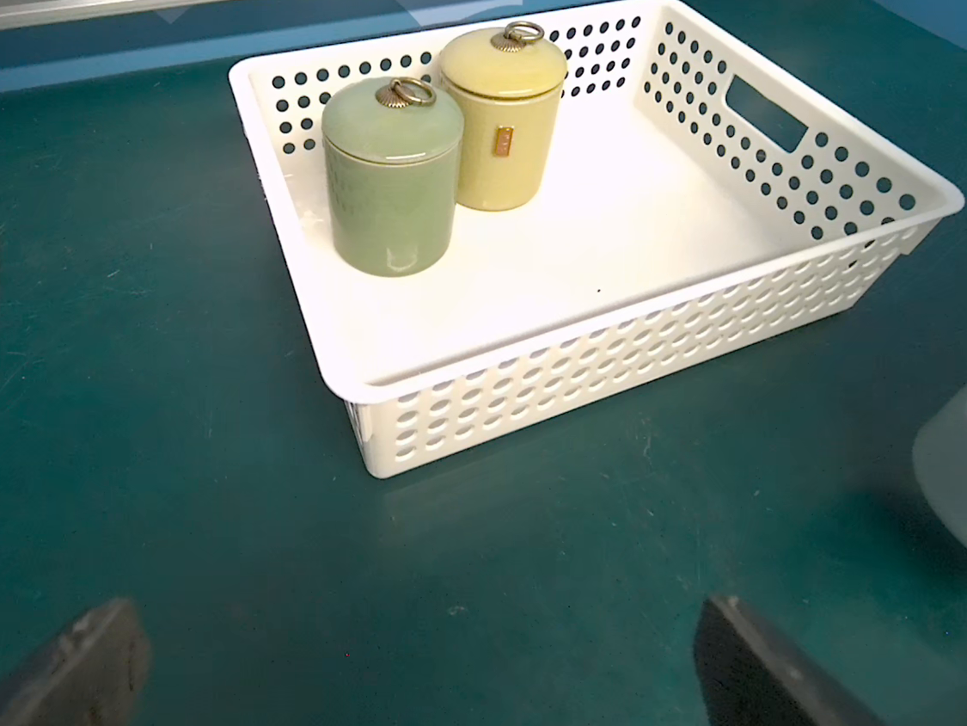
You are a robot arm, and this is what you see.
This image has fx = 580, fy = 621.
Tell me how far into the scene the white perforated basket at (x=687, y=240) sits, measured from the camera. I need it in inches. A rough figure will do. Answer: 15 inches
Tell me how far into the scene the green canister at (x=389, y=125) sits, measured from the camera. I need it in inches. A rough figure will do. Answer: 12 inches
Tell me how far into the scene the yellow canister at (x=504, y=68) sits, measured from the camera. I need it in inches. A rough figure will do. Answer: 13 inches
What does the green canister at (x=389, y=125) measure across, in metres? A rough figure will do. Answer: 0.07 metres
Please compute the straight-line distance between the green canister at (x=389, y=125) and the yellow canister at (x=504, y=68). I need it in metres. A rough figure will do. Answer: 0.09 metres
